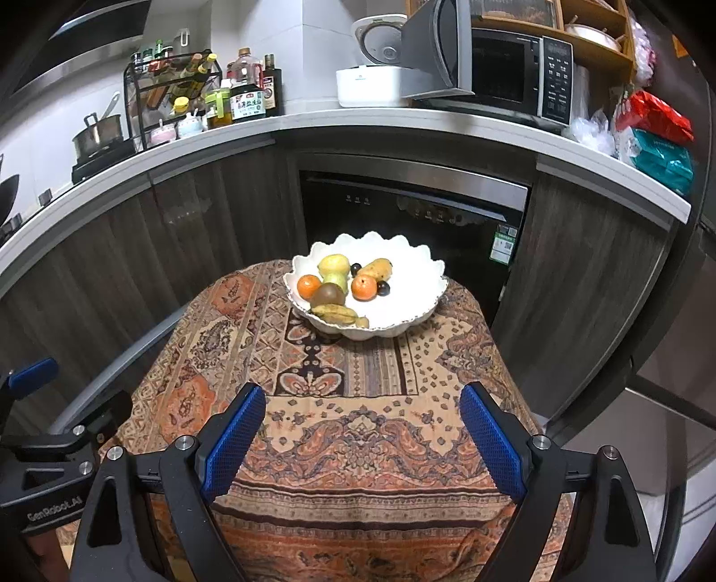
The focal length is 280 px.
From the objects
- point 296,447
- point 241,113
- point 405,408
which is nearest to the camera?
point 296,447

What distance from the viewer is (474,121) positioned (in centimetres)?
37.6

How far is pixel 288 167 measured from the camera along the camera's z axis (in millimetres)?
711

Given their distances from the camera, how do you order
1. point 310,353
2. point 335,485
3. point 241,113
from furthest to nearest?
point 241,113 > point 310,353 > point 335,485

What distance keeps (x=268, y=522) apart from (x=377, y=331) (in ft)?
0.953

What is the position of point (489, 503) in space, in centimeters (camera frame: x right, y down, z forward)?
(14.7, 22.4, 23.4)

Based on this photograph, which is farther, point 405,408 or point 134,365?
point 134,365

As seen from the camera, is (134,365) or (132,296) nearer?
(132,296)

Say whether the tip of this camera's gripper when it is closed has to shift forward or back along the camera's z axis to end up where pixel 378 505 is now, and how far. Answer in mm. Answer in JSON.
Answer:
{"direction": "forward", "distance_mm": 119}

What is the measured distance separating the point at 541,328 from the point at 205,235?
0.844m

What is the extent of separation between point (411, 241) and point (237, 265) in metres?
0.470

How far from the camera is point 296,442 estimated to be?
31.3 centimetres

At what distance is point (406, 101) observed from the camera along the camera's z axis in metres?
0.649

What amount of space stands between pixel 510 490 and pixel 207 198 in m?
0.714

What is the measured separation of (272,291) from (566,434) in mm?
863

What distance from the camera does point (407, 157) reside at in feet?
1.715

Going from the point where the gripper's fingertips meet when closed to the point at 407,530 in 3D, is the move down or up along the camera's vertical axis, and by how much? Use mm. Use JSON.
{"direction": "down", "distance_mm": 201}

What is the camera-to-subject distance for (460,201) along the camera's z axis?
0.522 meters

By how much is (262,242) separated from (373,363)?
1.761ft

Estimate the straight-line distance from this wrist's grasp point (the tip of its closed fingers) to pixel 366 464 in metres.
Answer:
0.219

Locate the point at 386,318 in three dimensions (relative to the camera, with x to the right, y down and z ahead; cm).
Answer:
(4.2, 1.8, 47.6)

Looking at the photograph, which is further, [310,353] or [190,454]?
[310,353]

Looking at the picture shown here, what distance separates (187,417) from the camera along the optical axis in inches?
12.84

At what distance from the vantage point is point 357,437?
1.049 feet

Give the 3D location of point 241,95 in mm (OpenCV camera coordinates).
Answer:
(-332, -588, 540)

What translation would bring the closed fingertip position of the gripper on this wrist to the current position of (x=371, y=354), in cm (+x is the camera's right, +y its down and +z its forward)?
(1.4, 3.6, 29.6)

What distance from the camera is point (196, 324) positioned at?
0.479 m
